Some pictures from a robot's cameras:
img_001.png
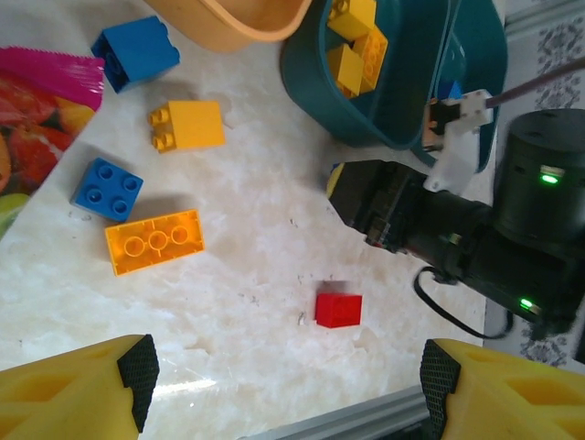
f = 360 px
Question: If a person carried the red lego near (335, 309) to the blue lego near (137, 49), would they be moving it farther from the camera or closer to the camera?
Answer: closer

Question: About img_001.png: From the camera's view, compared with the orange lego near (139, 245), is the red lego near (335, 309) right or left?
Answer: right

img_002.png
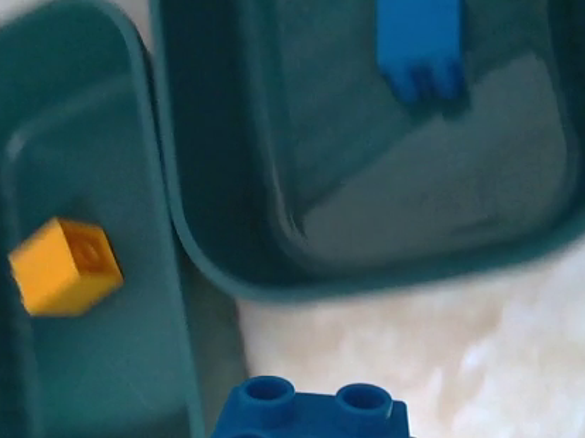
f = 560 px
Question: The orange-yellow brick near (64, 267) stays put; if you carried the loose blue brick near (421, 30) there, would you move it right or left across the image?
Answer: left

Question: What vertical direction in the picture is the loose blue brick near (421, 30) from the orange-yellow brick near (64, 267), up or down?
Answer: up

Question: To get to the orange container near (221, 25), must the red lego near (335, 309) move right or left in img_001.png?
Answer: left

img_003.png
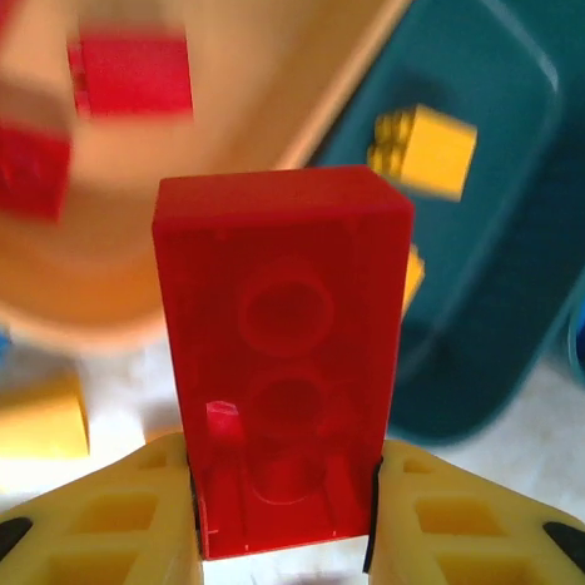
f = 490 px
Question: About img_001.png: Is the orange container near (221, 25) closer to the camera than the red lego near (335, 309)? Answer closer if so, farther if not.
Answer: closer

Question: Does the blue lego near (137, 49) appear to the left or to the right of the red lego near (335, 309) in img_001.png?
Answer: left

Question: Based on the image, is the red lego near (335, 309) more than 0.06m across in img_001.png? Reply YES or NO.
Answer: NO

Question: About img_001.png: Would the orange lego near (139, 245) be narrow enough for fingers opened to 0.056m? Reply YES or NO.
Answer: YES

